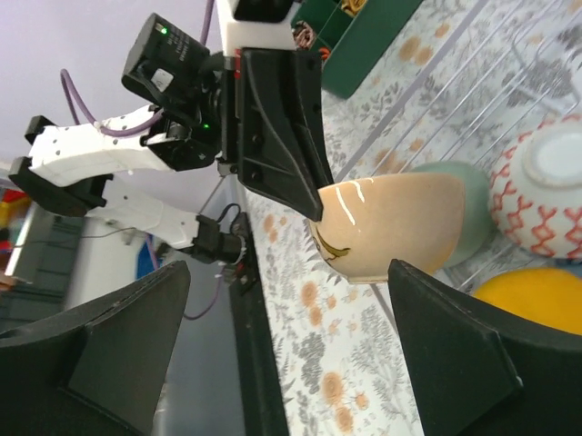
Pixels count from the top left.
In order to be centred horizontally, the beige bowl at pixel 403,217 would have to be shifted to the left.
To line up with the pale green bowl at pixel 477,222, the gripper should sidestep right.
the pale green bowl at pixel 477,222 is the destination; in depth from the camera, the beige bowl at pixel 403,217 goes farther
